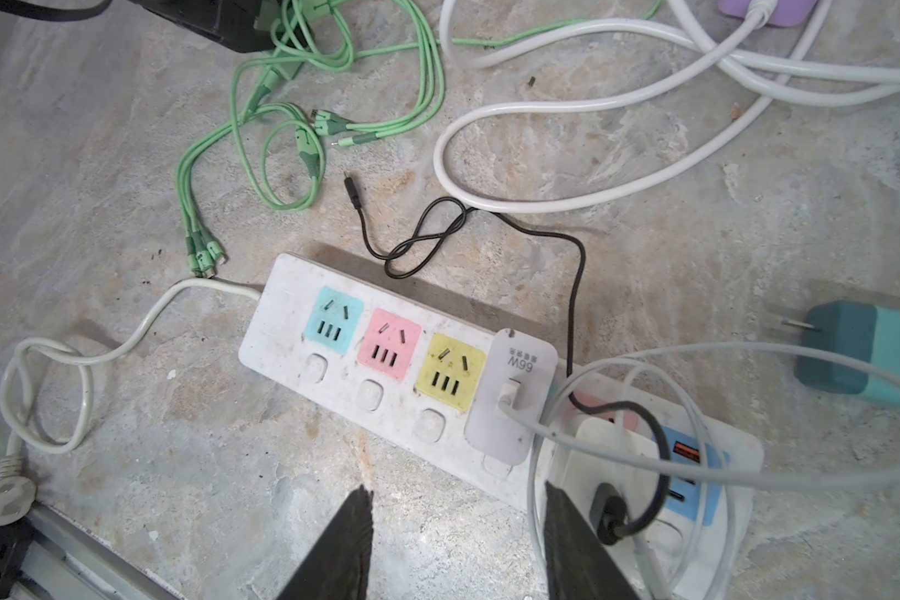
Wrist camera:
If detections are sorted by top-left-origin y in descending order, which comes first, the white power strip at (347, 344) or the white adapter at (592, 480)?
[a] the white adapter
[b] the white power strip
a

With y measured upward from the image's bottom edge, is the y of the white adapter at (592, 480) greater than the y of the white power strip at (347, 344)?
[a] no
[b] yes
a

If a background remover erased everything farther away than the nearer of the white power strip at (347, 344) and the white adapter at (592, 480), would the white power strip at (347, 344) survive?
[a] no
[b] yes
a

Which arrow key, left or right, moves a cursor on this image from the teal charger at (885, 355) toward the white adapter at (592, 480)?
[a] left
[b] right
a

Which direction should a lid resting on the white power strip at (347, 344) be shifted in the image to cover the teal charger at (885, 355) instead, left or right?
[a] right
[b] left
a

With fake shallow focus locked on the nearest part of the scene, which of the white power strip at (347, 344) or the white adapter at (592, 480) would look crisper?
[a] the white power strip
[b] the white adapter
b

